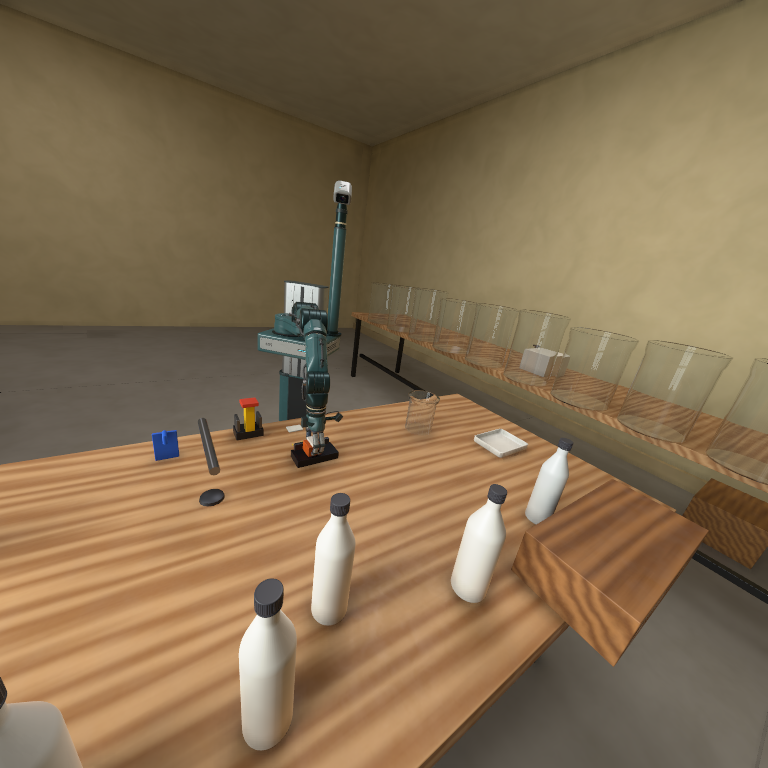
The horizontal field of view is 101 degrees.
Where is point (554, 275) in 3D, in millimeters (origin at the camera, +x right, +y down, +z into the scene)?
(1926, -1226, 3577)

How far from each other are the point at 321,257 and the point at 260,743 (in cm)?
686.6

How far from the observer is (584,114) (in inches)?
125.64

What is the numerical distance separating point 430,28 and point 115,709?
465.4 cm

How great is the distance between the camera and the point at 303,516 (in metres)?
0.808

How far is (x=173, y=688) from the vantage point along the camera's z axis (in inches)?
18.46

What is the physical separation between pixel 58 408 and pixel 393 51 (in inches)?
187.23

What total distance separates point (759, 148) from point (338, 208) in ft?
10.642

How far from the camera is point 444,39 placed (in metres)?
3.104

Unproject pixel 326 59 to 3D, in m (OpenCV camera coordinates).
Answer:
(-0.669, -3.774, 3.683)

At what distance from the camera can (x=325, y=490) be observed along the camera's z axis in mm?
909

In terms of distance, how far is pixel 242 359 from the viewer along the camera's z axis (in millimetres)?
4380

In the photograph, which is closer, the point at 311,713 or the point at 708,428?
the point at 311,713

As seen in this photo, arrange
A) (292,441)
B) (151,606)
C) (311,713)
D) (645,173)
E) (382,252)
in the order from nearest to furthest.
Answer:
(311,713)
(151,606)
(292,441)
(645,173)
(382,252)

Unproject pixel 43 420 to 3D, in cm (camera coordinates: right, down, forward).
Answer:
(-264.9, 28.4, 246.4)

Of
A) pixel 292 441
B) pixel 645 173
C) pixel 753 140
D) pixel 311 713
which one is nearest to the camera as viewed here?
pixel 311 713

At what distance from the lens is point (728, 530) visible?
2.054 metres

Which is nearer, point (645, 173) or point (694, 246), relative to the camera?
point (694, 246)

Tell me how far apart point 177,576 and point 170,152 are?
6.214 metres

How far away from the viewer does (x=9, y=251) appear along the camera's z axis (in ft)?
13.750

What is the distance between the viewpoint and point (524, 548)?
704mm

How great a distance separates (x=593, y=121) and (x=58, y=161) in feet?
21.057

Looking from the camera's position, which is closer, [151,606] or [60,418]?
[151,606]
